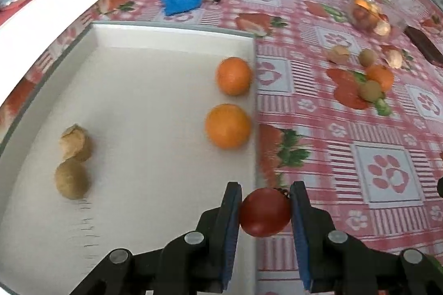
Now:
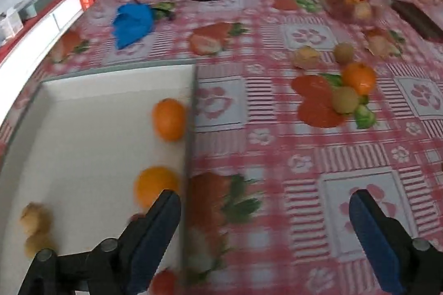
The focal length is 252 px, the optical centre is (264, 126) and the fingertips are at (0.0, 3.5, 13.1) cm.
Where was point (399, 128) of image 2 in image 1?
[409, 121]
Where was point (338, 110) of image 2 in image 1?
[364, 97]
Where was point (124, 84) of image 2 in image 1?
[184, 41]
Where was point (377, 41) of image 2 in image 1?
[392, 55]
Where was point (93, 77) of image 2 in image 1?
[152, 29]
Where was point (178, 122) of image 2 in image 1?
[246, 78]
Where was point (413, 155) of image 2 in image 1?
[419, 142]
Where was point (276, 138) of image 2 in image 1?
[318, 108]
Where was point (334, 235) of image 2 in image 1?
[365, 187]
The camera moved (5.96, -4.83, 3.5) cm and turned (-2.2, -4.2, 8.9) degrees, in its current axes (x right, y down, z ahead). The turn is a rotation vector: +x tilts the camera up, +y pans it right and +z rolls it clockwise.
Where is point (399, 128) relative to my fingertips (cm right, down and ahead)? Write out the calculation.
In image 1: (409, 121)
Lens distortion: too large to triangulate
Depth ≈ 22.6 cm
Right of the camera ≈ 13.6 cm
Down from the camera ≈ 0.2 cm
Offset = (right, down, depth) − fingertips = (13.6, 0.2, 22.6) − (0.0, 3.5, 13.1) = (13.6, -3.3, 9.5) cm
Would closing now pinch that exact spot? no
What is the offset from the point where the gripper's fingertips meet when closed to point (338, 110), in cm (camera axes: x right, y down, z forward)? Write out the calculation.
In image 1: (364, 97)
Lens distortion: too large to triangulate
Depth ≈ 23.1 cm
Right of the camera ≈ 7.0 cm
Down from the camera ≈ -1.6 cm
Offset = (right, down, depth) − fingertips = (7.0, -1.6, 23.1) − (0.0, 3.5, 13.1) = (7.0, -5.1, 10.0) cm
Would closing now pinch that exact spot? no
